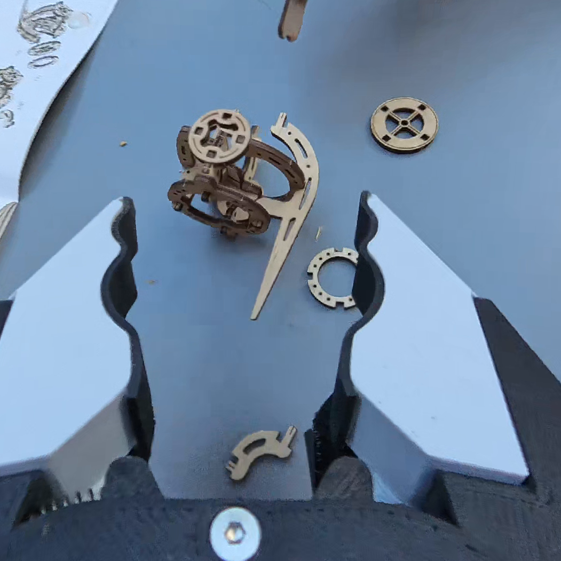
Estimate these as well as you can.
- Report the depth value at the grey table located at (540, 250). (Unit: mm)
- 178 mm
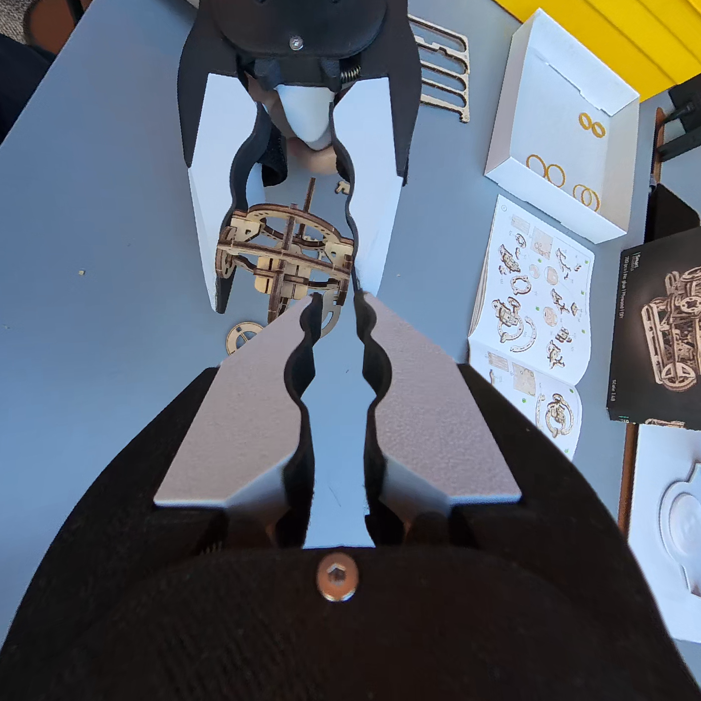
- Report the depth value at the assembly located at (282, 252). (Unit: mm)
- 131 mm
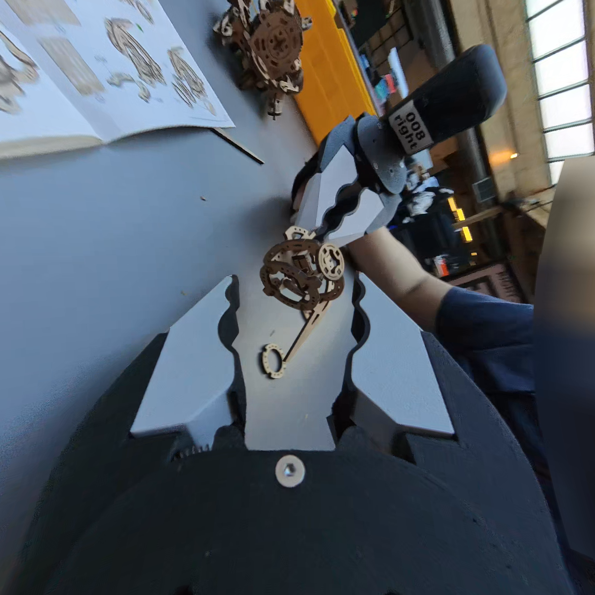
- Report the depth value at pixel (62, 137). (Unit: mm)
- 109 mm
